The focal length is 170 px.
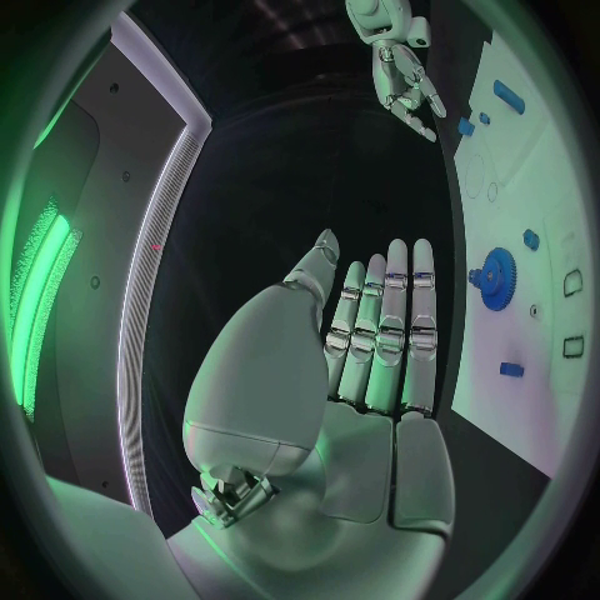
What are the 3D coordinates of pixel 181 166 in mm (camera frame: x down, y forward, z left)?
(-947, 1112, 1065)

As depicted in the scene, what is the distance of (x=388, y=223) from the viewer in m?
0.480

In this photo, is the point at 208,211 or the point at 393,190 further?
the point at 208,211

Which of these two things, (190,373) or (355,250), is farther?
(190,373)

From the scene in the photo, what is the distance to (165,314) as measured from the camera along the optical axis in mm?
889

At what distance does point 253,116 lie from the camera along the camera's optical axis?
0.967 metres

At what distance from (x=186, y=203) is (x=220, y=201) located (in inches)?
19.06

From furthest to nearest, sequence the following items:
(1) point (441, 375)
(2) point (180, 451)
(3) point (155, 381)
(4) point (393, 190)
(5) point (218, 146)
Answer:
(5) point (218, 146)
(3) point (155, 381)
(2) point (180, 451)
(4) point (393, 190)
(1) point (441, 375)

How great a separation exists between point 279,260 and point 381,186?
0.427 metres

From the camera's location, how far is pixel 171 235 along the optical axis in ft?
3.466

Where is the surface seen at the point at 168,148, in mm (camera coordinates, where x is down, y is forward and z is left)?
(-1063, 980, 1167)

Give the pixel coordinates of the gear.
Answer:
(496, 269)

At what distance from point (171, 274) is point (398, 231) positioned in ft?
4.091

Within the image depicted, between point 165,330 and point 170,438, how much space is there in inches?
20.80

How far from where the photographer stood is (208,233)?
33.04 inches

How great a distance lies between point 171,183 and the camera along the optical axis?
3.508 ft

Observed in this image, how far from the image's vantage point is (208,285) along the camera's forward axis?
75.5 centimetres

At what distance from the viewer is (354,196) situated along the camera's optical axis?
547mm
